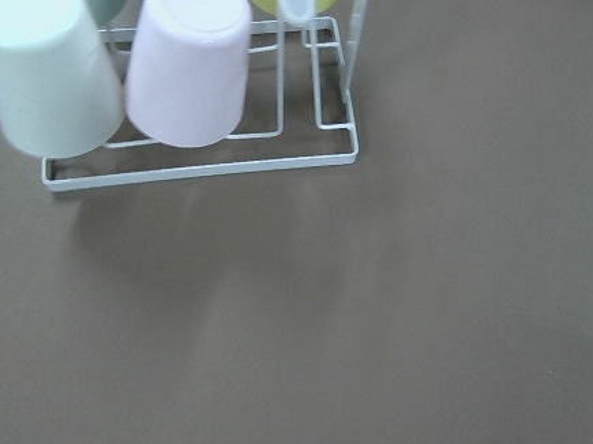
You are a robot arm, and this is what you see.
Prompt: Is point (466,301) nearer than 750 mm to the camera or not? Write 1 for yes and 0 for no.
Response: 1

Prompt: Between point (464,90) and point (172,142), which is at greater depth?
Response: point (464,90)

Prompt: Point (3,181) to point (385,215), how far in millimeters? Roughly is fine.
Response: 277 mm

Prompt: Find the distance between point (385,215) and the camera. Report lengths in millimeters. Roughly is fine.
Response: 471 mm

Prompt: is point (3,181) closer than 970 mm to the camera
Write 1 for yes and 0 for no.
Response: 1

Prompt: Need depth of point (233,249) from the camera. Report lengths in millimeters. Roughly is fine.
Response: 455 mm

